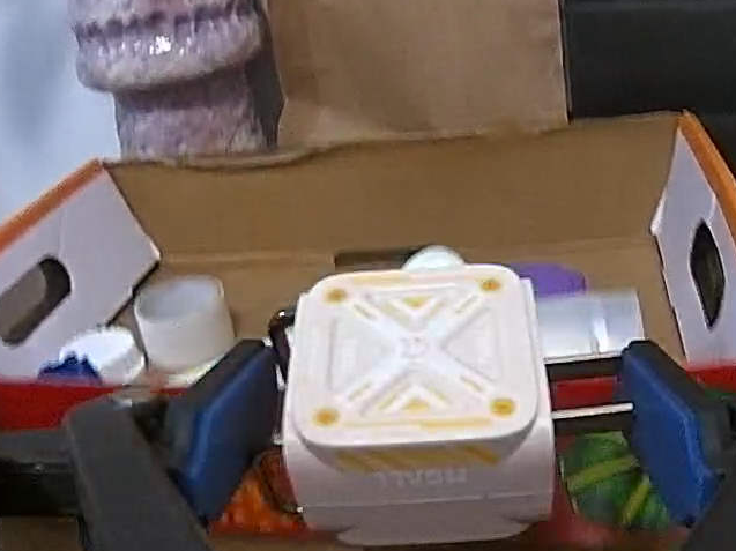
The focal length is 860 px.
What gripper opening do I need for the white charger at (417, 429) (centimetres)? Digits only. 3.8
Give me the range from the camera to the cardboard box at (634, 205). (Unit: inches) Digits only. 17.3
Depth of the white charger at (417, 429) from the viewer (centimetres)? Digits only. 11.6
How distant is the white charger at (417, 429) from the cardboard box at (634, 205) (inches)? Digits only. 13.3
